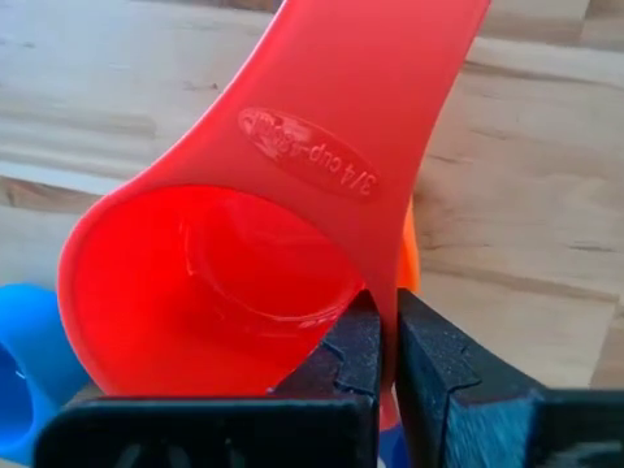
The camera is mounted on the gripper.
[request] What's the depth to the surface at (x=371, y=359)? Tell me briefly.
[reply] 6.8 centimeters, roughly.
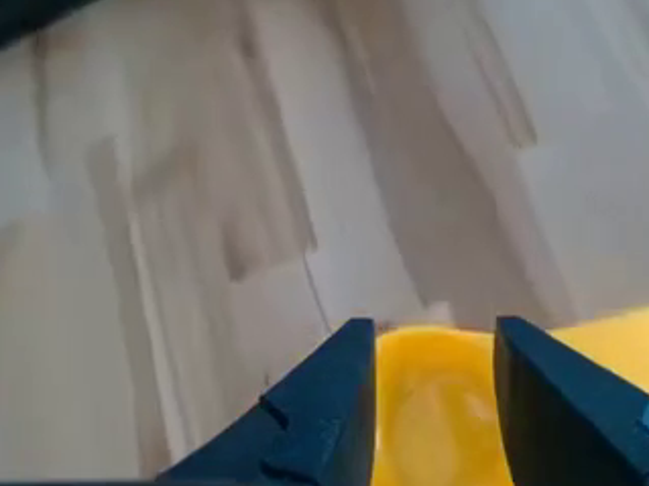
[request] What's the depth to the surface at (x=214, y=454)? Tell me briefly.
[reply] 6.4 centimeters, roughly.
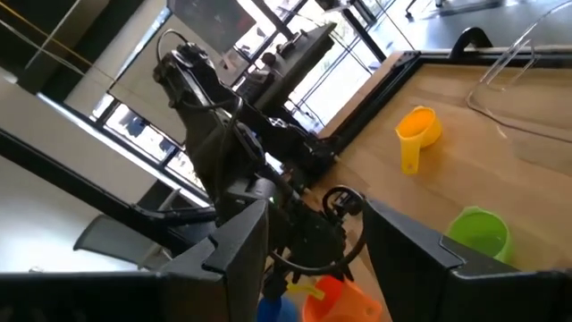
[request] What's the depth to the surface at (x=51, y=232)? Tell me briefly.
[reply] 254.9 centimeters, roughly.
